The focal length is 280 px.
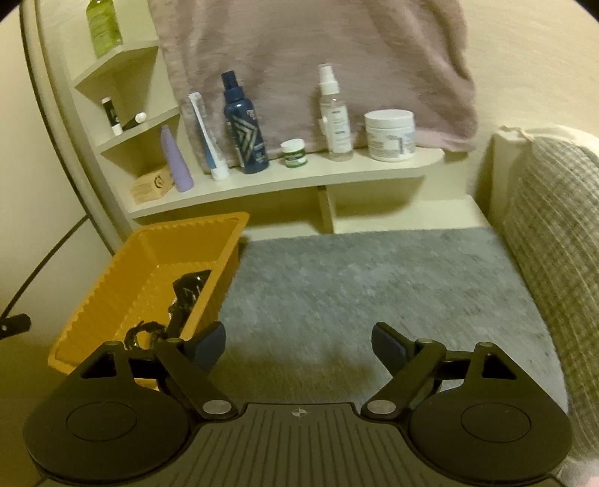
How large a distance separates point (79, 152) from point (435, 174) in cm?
70.4

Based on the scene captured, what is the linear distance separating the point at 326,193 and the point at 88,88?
0.429 m

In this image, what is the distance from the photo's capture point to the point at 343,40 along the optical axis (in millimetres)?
276

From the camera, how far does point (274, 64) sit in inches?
12.29

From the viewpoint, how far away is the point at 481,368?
0.215 ft

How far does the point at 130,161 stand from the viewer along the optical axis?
417 millimetres

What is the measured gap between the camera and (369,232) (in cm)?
37.7

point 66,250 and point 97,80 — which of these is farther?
point 66,250

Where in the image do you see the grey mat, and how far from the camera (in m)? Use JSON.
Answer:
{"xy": [374, 285], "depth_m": 0.308}

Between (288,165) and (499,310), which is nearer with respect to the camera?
(499,310)

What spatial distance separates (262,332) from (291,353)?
44 mm

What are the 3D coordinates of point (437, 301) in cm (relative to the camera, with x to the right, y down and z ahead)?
(14.9, 4.4, 26.8)

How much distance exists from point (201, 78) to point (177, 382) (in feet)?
1.364

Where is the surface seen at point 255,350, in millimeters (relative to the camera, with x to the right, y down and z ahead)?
(-43, 93, 276)

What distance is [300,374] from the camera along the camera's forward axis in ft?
0.807

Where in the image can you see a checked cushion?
[554, 232]

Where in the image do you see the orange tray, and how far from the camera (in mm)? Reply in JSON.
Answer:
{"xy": [112, 300], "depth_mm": 338}

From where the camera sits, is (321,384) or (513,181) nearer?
(321,384)

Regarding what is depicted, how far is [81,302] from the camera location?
11.62 inches

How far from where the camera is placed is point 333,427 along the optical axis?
5.1 centimetres
